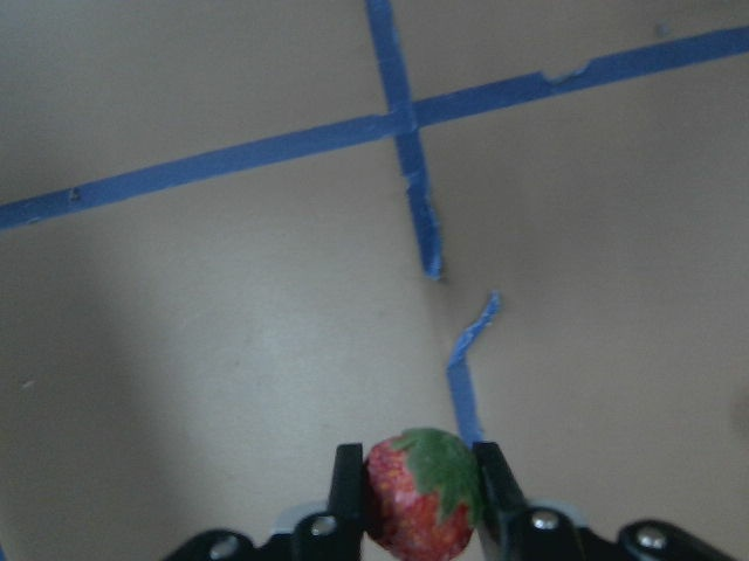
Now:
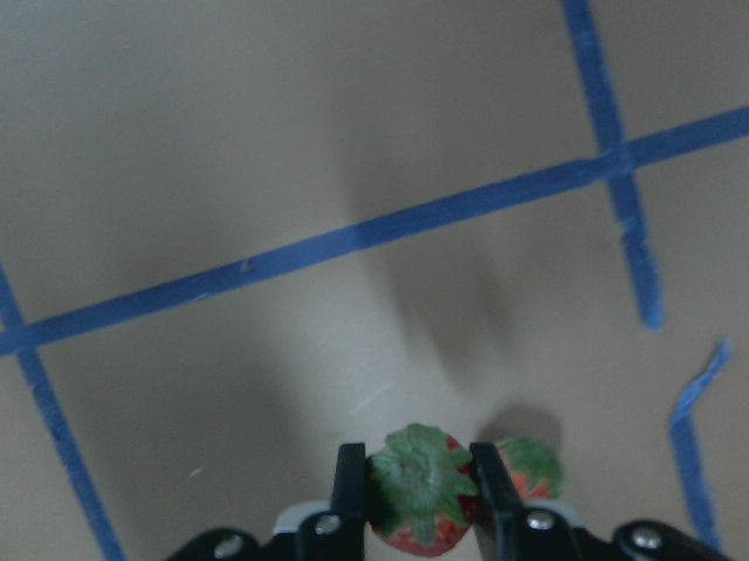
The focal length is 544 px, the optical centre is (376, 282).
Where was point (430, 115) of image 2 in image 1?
[236, 64]
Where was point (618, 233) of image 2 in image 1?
[404, 186]
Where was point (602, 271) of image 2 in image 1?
[389, 221]
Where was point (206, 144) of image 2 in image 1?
[36, 77]
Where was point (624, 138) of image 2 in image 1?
[411, 98]
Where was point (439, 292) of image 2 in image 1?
[244, 230]
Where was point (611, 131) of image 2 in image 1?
[398, 91]
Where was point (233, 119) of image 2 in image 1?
[60, 55]
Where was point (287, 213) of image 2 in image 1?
[108, 147]
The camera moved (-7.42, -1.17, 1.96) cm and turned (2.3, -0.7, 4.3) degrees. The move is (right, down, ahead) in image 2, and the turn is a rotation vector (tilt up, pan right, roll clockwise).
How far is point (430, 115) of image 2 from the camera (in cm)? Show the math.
Same point in image 1: (236, 64)
Lens distortion: small
With the camera's turn undone = (236, 64) rotated by (-2.3, 0.7, -4.3) degrees = (230, 100)
Parallax in x = 230 - 430 = -200 px
Pixels from centre = 230 - 376 = -146 px
Depth = (focal length * move right - pixels from centre * move ahead) / parallax = (544 * (-7.42) - (-146) * 1.96) / (-200) = (-4036.48 - (-286.16)) / (-200) = -3750.32 / (-200) = 18.8 cm
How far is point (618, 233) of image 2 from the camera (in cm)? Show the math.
Same point in image 1: (404, 186)
Lens distortion: small
With the camera's turn undone = (404, 186) rotated by (-2.3, 0.7, -4.3) degrees = (404, 206)
Parallax in x = 404 - 618 = -214 px
Pixels from centre = 404 - 376 = 28 px
Depth = (focal length * move right - pixels from centre * move ahead) / parallax = (544 * (-7.42) - 28 * 1.96) / (-214) = (-4036.48 - 54.88) / (-214) = -4091.36 / (-214) = 19.1 cm
